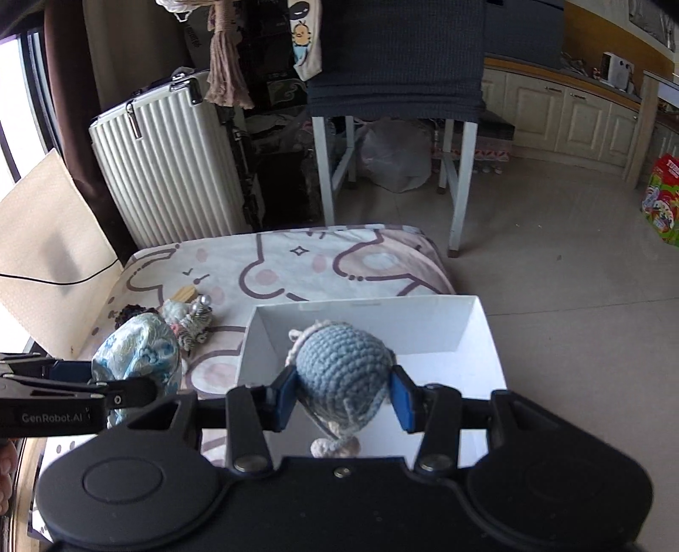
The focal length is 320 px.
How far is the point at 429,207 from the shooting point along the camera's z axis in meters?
1.030

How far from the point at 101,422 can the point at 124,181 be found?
0.732 m

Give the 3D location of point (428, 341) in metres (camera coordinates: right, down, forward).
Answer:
(0.112, 0.063, 0.418)

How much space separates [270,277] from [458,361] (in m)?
0.359

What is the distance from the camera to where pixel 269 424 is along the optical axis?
9.6 centimetres

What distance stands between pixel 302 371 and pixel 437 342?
0.323m

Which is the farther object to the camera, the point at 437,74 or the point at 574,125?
the point at 574,125

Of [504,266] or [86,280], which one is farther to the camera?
[504,266]

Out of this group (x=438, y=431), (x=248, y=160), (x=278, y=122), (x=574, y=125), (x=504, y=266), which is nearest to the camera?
(x=438, y=431)

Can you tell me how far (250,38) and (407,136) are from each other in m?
0.809

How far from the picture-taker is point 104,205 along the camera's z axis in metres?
0.620

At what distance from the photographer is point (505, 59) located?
3.198 feet

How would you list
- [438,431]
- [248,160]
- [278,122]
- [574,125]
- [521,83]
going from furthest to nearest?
[574,125] → [521,83] → [278,122] → [248,160] → [438,431]

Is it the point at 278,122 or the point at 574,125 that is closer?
the point at 278,122

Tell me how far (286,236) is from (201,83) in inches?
14.85

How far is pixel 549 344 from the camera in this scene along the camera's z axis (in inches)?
24.27

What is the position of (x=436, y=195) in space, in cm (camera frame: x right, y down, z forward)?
(33.1, -36.4, 107.9)

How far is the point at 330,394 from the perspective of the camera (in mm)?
123

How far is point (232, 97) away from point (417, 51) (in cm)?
35.6

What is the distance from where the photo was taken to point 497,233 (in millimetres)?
906

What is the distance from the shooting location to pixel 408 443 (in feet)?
1.161

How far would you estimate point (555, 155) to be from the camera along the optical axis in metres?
1.277

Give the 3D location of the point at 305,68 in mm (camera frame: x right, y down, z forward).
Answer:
(-77, -435, 491)
